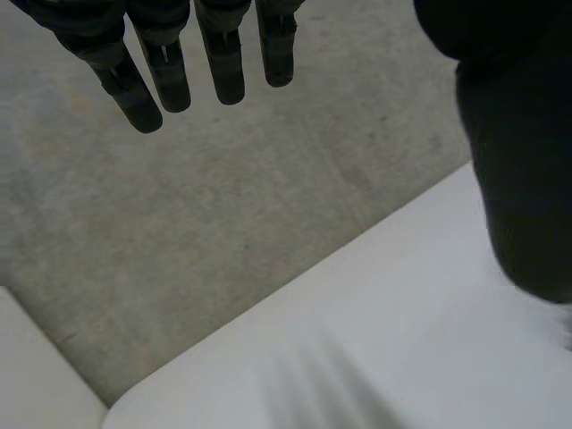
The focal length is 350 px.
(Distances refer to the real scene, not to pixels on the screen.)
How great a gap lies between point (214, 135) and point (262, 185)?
120 mm

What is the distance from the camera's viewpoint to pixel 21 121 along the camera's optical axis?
0.541 meters

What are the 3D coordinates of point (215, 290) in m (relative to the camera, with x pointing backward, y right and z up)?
(-0.635, -0.129, -0.133)

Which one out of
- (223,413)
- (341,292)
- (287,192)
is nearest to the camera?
(223,413)

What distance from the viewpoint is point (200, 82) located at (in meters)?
0.588

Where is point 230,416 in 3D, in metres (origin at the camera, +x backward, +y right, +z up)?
(-0.404, -0.066, -0.231)

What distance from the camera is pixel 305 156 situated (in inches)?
25.20

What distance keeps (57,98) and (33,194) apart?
157mm

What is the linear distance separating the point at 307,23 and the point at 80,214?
19.92 inches

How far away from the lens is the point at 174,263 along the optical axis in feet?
2.016

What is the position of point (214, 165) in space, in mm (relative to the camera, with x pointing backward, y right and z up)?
(-609, -125, 90)

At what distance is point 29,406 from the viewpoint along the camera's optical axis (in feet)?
1.553

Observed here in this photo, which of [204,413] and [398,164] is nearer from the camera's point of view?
[204,413]

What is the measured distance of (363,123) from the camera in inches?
25.83

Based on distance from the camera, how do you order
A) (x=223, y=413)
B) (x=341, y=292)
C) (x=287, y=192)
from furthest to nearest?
(x=287, y=192), (x=341, y=292), (x=223, y=413)

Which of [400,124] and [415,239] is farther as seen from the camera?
[400,124]

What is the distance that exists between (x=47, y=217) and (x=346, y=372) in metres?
0.517

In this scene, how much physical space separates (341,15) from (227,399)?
2.107 feet

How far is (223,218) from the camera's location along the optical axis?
62.3cm

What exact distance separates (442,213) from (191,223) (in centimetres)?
42.6

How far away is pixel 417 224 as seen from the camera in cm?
58.6

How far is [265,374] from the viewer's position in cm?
44.4

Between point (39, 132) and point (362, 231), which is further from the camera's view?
point (362, 231)
